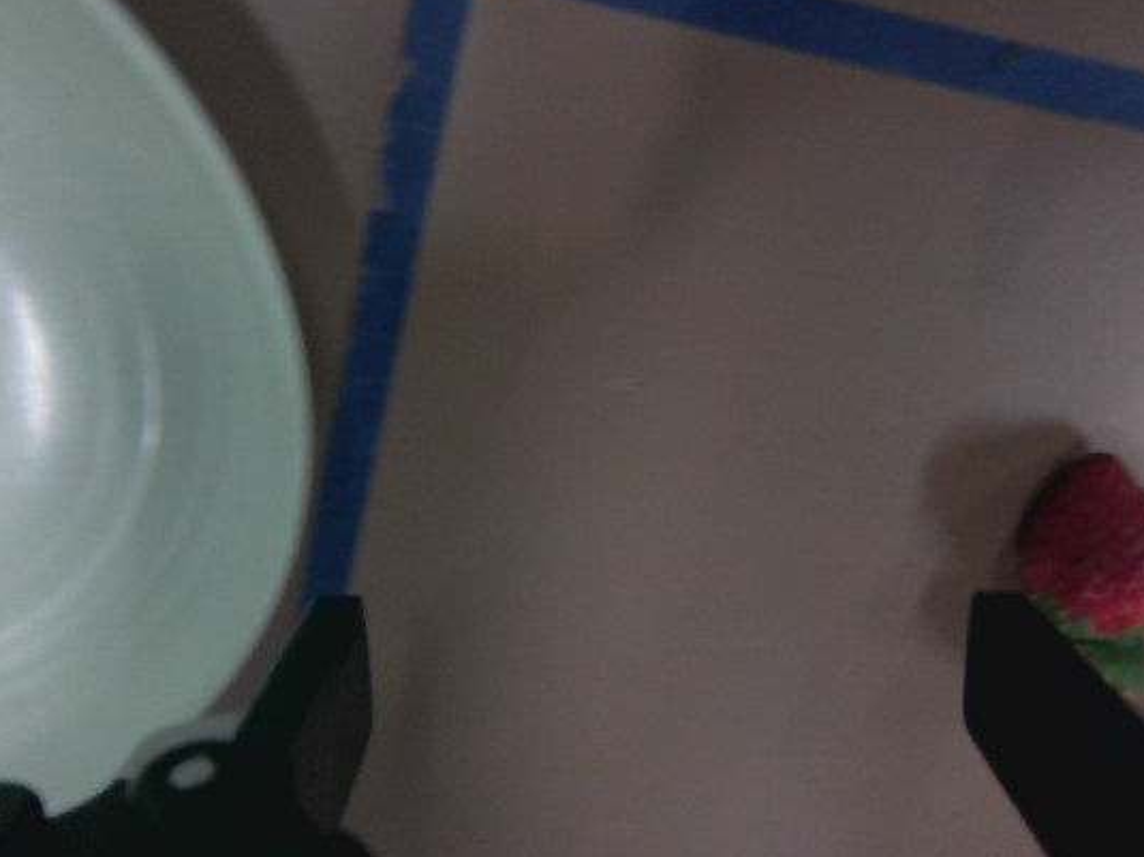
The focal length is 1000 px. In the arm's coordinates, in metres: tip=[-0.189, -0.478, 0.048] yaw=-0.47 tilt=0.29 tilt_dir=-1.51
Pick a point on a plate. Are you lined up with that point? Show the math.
Plate: pixel (101, 398)
Spot straight below the gripper: (615, 463)
Error right in the picture ~ -0.092 m
Error up in the picture ~ 0.027 m
Picture right, in the arm's axes = (cos(yaw), sin(yaw)) = (cos(-0.47), sin(-0.47)) = (0.892, -0.453)
Picture up, in the arm's axes = (-sin(yaw), cos(yaw)) = (0.453, 0.892)
Move = error right * picture right + error up * picture up = -0.092 * (0.892, -0.453) + 0.027 * (0.453, 0.892) = (-0.070, 0.066) m
New position = tip + move = (-0.189, -0.478) + (-0.070, 0.066) = (-0.259, -0.412) m
Distance to move = sqrt((-0.070)**2 + 0.066**2) = 0.096 m
Lined up (within 0.02 m)? 0.096 >= 0.02, so no
